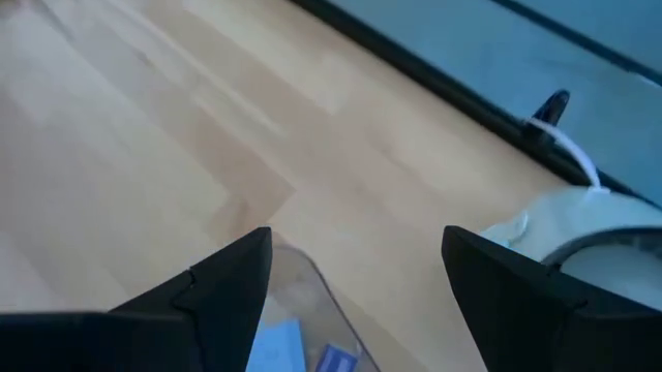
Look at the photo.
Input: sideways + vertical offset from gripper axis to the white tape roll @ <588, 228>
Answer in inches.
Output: The gripper should go 5.1 inches to the right and 1.2 inches down.
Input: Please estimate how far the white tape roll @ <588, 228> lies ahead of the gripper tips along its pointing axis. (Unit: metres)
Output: 0.064 metres ahead.
